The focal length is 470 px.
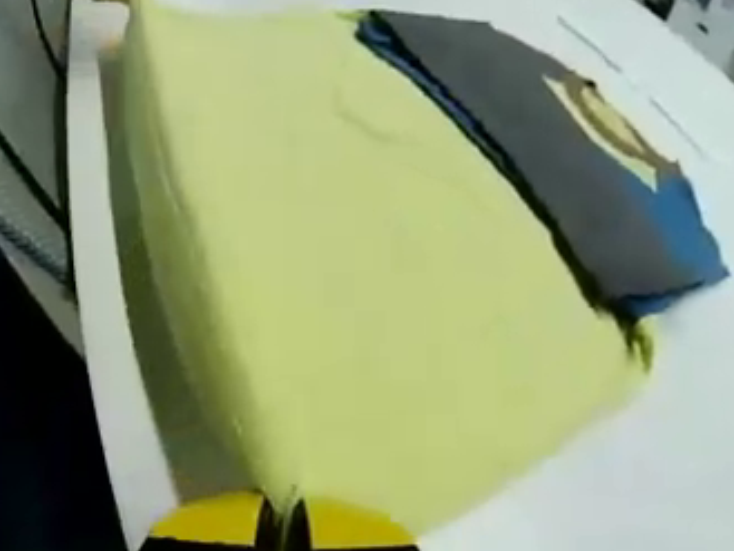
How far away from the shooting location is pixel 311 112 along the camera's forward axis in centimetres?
26.3

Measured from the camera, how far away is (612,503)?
0.514 feet

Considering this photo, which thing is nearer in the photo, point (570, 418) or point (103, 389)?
point (103, 389)

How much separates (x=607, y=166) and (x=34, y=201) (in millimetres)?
365

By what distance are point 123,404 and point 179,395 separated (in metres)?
0.02

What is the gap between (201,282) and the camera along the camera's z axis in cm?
14.9

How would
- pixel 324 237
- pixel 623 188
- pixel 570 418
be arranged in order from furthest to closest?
1. pixel 623 188
2. pixel 324 237
3. pixel 570 418

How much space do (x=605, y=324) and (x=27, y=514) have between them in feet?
0.98

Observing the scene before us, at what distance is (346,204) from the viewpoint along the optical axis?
0.22 m

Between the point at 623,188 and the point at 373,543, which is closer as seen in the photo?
the point at 373,543

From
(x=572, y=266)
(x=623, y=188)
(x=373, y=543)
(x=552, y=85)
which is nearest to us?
(x=373, y=543)

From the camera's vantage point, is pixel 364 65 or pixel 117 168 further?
pixel 364 65

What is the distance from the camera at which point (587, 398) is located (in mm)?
189

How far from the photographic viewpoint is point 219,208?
0.667 feet

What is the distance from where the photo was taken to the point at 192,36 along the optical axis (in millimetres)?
293

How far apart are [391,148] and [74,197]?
0.17m

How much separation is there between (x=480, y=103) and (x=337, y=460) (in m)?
0.26

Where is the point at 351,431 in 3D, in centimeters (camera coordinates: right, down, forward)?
(-0.4, 5.4, 15.8)

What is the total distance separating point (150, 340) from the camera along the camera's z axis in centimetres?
16.2

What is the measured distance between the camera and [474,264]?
0.22m

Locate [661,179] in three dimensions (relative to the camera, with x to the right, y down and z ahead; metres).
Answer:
(0.244, -0.074, 0.327)

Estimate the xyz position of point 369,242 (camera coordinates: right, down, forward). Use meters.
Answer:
(0.001, -0.015, 0.212)

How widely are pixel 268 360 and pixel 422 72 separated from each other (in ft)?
0.81
